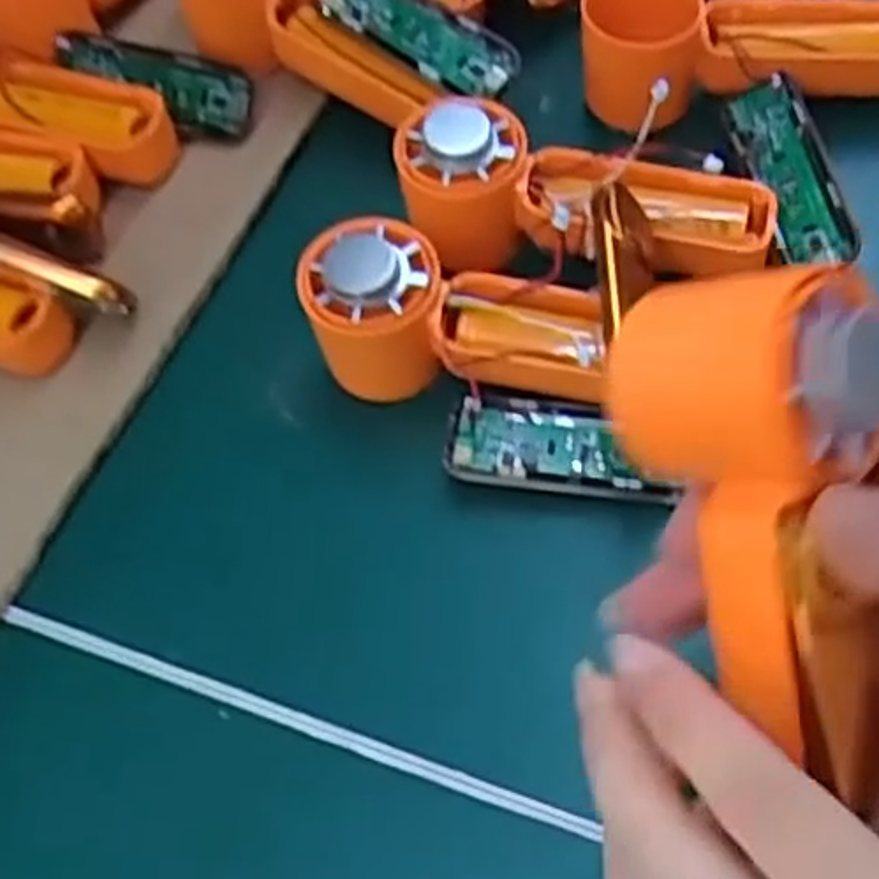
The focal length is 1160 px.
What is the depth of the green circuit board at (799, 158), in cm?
42.0
